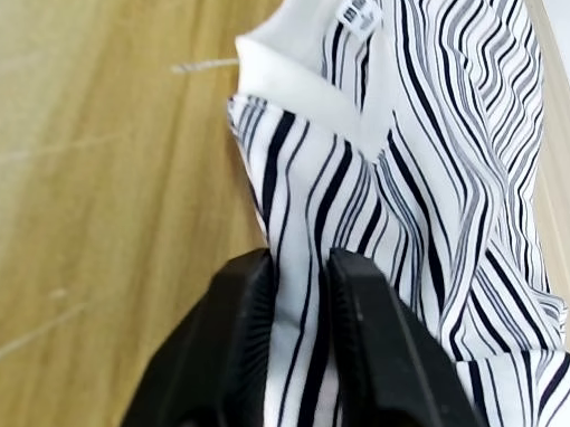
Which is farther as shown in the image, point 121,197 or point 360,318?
point 121,197

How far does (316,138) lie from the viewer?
114 mm

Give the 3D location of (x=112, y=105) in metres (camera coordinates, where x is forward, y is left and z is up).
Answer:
(0.094, 0.048, 0.030)

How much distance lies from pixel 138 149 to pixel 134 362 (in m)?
0.057

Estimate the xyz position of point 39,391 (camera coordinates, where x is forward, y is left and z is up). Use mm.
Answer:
(69, 53, -38)

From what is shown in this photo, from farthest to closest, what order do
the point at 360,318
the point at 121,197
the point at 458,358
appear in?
the point at 458,358 → the point at 121,197 → the point at 360,318

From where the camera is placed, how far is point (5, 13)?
82 millimetres

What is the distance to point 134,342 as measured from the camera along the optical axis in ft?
0.272

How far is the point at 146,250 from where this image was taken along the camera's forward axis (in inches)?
3.54

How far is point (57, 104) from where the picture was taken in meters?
0.085

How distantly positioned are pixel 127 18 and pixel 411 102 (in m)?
0.125

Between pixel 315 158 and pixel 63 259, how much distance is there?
0.249 feet

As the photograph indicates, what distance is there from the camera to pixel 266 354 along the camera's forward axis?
8.3 centimetres

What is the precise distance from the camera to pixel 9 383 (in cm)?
6.6

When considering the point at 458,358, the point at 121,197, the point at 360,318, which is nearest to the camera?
the point at 360,318

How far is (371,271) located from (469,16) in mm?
225

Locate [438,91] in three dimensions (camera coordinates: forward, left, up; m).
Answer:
(0.185, -0.080, 0.064)

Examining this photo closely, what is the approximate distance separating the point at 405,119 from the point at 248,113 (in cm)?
8.5

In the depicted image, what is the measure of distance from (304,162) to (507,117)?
193 millimetres

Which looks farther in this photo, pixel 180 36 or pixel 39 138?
pixel 180 36

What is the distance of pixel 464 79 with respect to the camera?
205mm

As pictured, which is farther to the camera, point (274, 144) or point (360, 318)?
point (274, 144)

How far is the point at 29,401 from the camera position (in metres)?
0.067
